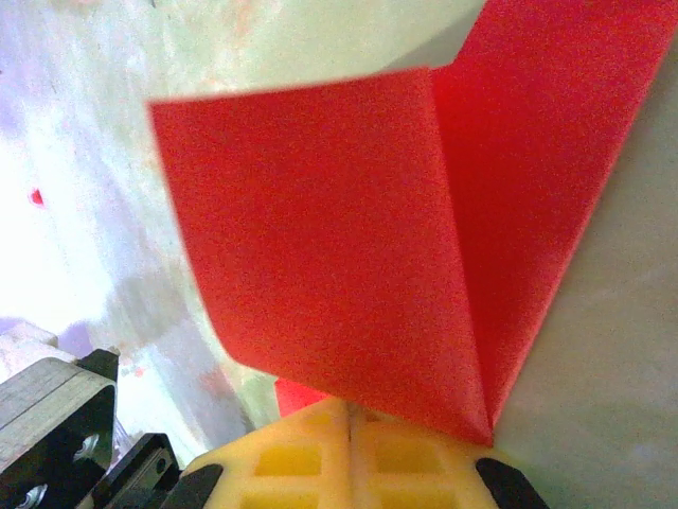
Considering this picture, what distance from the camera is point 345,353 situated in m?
0.08

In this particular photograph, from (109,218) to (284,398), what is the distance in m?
0.19

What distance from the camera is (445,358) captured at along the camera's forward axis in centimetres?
6.4

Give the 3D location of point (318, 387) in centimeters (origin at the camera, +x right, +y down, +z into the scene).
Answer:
(-0.5, 2.8, 8.7)

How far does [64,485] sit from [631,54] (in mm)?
170

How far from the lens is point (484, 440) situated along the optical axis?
0.218ft

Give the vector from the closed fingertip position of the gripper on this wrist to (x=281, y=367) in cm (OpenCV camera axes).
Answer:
(-1.6, -1.1, 0.1)

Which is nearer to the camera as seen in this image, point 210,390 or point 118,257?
point 210,390

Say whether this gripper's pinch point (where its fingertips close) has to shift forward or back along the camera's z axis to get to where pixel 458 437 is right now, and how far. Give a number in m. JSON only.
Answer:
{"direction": "back", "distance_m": 0.024}

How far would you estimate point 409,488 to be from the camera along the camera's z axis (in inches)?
2.30

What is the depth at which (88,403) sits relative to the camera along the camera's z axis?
0.401 ft

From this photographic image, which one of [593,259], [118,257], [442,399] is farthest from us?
[118,257]

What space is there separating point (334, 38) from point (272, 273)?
4.4 centimetres

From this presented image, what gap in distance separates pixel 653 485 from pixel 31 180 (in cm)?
71.2

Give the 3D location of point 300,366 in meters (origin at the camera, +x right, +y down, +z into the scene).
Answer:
(-0.009, 0.024, 0.088)

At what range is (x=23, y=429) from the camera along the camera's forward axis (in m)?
0.11

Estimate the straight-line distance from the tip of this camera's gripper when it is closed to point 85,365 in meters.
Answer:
0.09

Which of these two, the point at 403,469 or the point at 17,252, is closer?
the point at 403,469

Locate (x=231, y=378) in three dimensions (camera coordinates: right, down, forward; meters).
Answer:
(-0.042, 0.046, 0.156)

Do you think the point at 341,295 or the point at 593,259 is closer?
the point at 593,259

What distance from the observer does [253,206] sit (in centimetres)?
7.8

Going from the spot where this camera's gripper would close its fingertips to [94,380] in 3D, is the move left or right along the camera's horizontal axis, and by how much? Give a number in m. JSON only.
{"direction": "left", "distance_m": 0.078}

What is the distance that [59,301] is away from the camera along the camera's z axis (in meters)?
0.59

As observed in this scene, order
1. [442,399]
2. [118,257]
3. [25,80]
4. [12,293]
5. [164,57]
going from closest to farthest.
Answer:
[442,399]
[164,57]
[118,257]
[25,80]
[12,293]

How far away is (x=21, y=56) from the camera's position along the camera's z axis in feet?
1.06

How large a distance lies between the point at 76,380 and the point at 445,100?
5.14 inches
